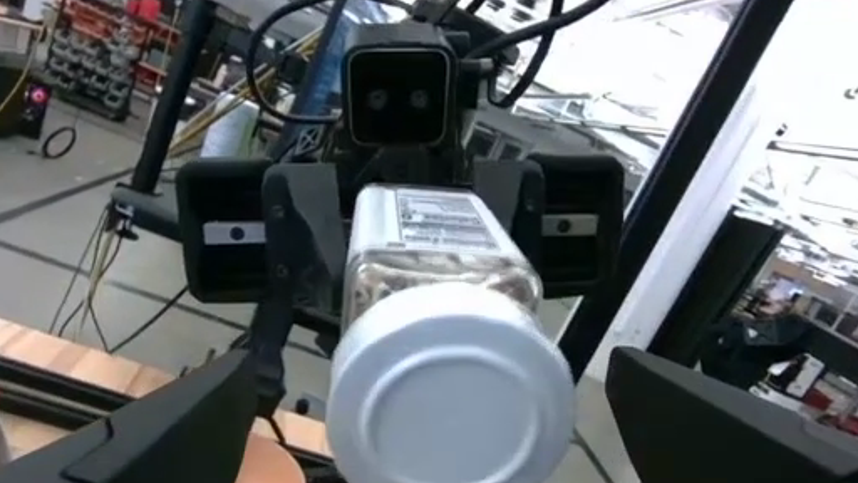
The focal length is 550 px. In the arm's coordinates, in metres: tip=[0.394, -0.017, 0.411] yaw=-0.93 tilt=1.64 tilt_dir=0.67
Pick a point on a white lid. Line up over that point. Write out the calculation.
White lid: at (449, 399)
Spot straight below the gripper: (433, 369)
Offset right in the picture ≈ 0.000 m
Offset up in the picture ≈ -0.017 m
Picture right, in the arm's axes = (cos(yaw), sin(yaw)) = (cos(-0.93), sin(-0.93)) = (0.598, -0.802)
Picture up, in the arm's axes = (-sin(yaw), cos(yaw)) = (0.802, 0.598)
Move = offset right * picture right + offset up * picture up = 0.000 * (0.598, -0.802) + (-0.017) * (0.802, 0.598) = (-0.014, -0.010) m
Target = tip + move = (0.394, -0.017) + (-0.014, -0.010) = (0.380, -0.027) m
Length of the move = sqrt((-0.014)^2 + (-0.010)^2) = 0.017 m
Lined up already (within 0.02 m)? 0.017 < 0.02, so yes
